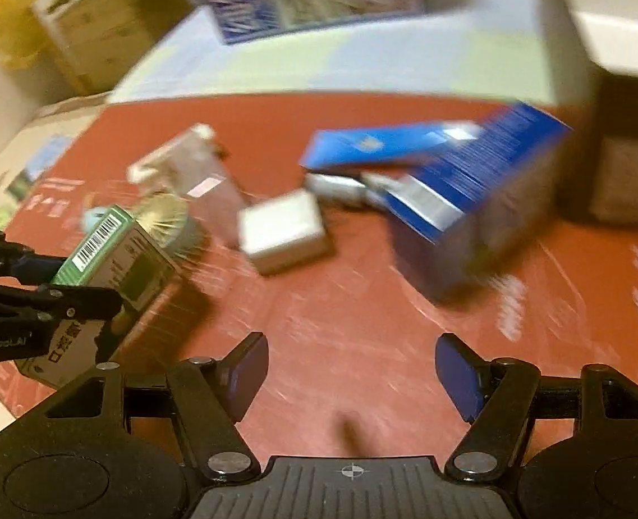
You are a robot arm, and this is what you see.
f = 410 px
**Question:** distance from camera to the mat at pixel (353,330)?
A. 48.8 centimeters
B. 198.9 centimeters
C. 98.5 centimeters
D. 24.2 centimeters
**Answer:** D. 24.2 centimeters

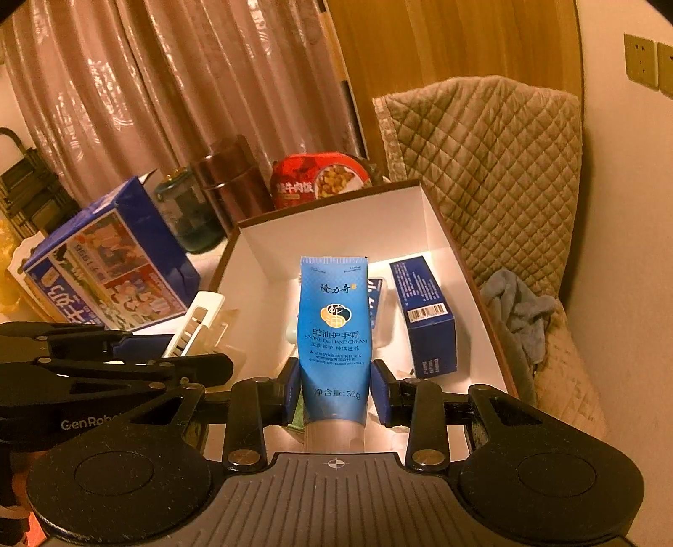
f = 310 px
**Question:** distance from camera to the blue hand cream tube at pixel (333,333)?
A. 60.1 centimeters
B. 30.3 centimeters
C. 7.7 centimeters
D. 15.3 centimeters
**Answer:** D. 15.3 centimeters

